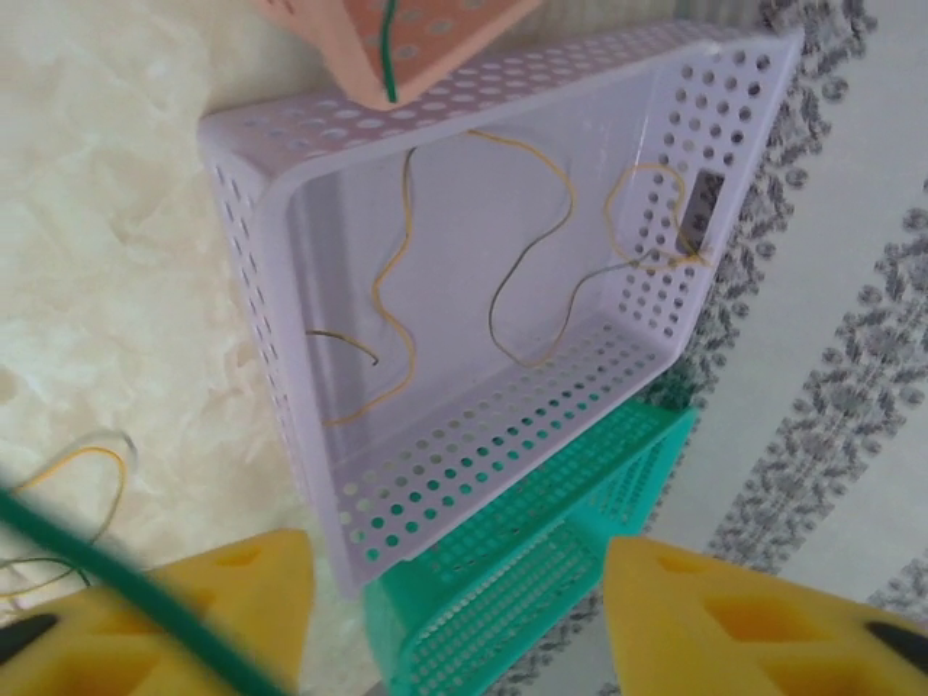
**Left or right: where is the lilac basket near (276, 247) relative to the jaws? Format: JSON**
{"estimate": "left"}

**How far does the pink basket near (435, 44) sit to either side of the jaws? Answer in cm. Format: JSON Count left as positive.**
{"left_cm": 0.8}

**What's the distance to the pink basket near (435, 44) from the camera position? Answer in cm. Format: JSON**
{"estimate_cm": 17.3}

